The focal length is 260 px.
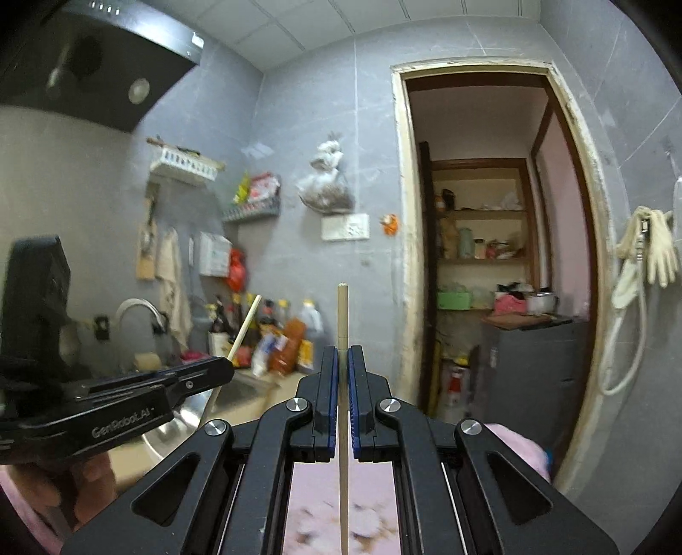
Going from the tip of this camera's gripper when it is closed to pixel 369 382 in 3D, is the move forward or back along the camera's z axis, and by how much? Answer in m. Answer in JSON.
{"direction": "back", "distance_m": 0.035}

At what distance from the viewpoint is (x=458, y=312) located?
1.91 meters

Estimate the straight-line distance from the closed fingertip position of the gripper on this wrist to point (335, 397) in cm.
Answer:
4.3

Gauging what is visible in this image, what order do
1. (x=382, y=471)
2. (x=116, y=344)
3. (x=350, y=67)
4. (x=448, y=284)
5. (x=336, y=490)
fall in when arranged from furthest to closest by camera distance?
(x=448, y=284)
(x=350, y=67)
(x=116, y=344)
(x=382, y=471)
(x=336, y=490)

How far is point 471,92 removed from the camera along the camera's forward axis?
4.047 feet

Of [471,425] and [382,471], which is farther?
[382,471]

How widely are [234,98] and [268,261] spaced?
885 mm

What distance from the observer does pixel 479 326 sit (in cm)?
182.7

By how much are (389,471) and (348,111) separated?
3.813 ft

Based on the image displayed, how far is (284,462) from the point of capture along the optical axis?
0.06m

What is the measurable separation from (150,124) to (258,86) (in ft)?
2.52

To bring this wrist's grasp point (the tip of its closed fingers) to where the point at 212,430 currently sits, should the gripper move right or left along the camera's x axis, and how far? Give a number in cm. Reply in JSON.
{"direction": "left", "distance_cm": 3.8}

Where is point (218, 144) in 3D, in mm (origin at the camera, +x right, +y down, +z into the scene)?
(-547, -639, 981)

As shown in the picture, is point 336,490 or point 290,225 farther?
point 290,225

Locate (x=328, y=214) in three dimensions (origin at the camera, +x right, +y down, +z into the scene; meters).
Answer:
(-0.035, -0.253, 0.921)

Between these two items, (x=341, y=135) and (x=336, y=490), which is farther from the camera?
(x=341, y=135)

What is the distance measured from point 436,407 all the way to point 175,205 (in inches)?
78.25

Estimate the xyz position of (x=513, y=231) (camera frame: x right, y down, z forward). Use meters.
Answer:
(1.420, -0.436, 1.750)

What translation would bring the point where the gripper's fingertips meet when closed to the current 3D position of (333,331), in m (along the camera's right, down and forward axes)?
(-0.017, 0.128, 0.785)

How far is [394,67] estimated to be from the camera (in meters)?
0.82

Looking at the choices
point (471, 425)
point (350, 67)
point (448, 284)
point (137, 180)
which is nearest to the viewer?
point (471, 425)

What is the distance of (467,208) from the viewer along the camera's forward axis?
1.87 metres

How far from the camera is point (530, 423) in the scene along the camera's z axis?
858 mm

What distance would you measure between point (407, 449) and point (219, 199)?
3.893 feet

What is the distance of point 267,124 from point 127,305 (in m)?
1.05

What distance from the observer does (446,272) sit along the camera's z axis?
6.497 ft

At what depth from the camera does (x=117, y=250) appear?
626 mm
